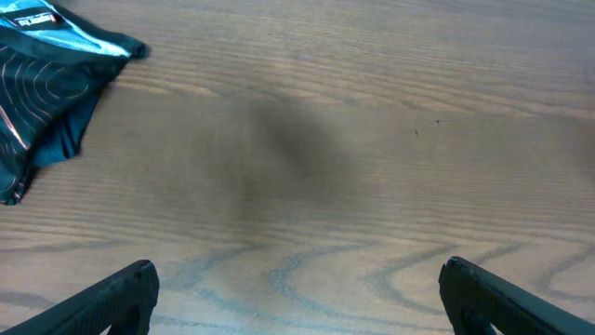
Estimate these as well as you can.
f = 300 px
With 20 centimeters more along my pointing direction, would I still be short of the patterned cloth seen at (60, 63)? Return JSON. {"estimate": true}
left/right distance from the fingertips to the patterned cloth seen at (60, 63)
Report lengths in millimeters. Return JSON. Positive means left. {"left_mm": 241}
